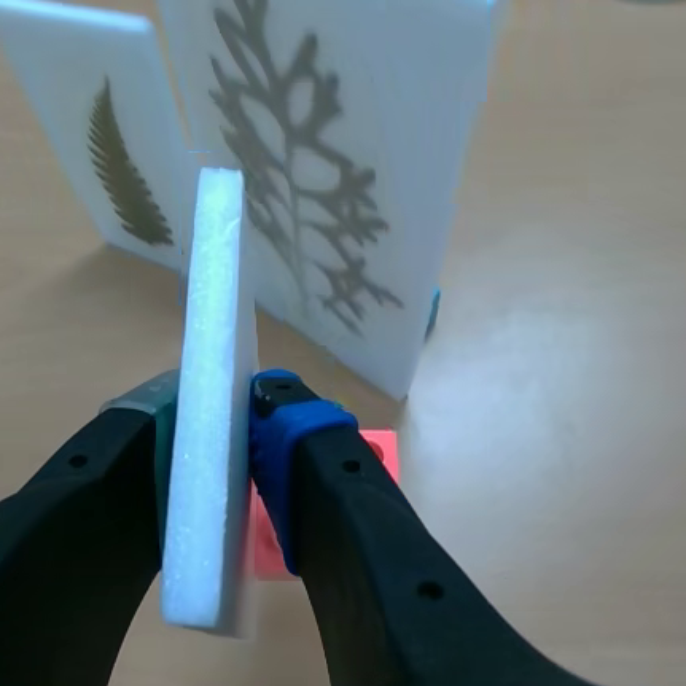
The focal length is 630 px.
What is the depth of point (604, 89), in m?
0.295
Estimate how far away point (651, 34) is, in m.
0.310
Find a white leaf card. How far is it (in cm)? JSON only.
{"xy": [209, 285], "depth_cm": 9.4}
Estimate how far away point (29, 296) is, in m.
0.273
